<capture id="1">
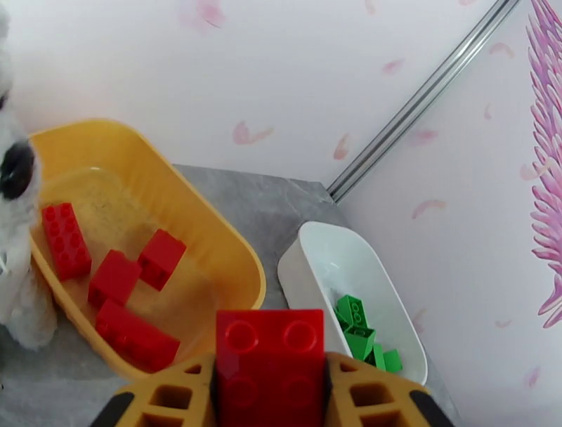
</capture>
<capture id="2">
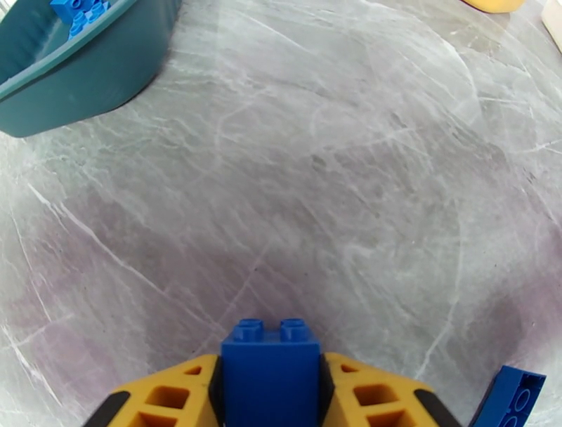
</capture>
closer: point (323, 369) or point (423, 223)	point (323, 369)
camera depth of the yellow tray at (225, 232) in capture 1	267 mm
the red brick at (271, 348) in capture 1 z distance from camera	78 mm
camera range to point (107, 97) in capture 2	122 mm
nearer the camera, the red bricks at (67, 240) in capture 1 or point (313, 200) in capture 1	the red bricks at (67, 240) in capture 1
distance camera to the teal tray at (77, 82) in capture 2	98 mm
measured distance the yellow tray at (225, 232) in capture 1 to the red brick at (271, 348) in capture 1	195 mm
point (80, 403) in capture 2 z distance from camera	108 mm
